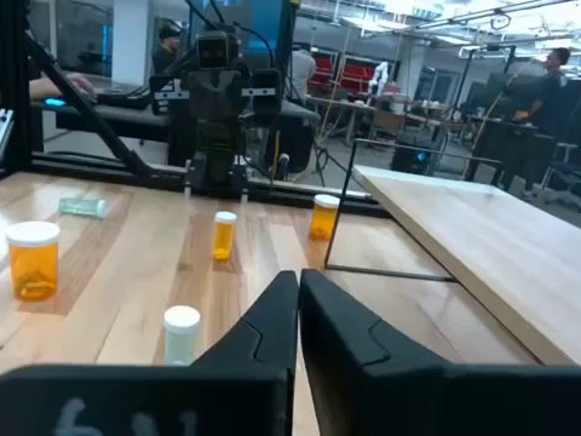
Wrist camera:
The TCP must translate sideways to align with the white cap at (32, 234), by 22.5 centimetres to the left.
Measured from the camera, the white cap at (32, 234) is 36.0 centimetres away.
